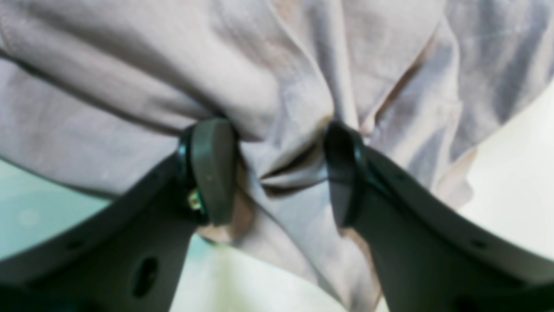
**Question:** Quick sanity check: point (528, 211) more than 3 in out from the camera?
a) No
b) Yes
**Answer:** b) Yes

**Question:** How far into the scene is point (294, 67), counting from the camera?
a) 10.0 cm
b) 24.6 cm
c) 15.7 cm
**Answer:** a) 10.0 cm

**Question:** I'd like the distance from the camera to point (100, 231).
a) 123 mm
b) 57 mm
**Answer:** b) 57 mm

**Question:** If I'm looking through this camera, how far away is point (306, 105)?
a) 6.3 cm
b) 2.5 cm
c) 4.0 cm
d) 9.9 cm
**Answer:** d) 9.9 cm

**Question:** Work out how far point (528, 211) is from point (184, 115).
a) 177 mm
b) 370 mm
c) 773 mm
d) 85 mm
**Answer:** a) 177 mm

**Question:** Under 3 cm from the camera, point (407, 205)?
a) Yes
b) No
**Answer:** b) No

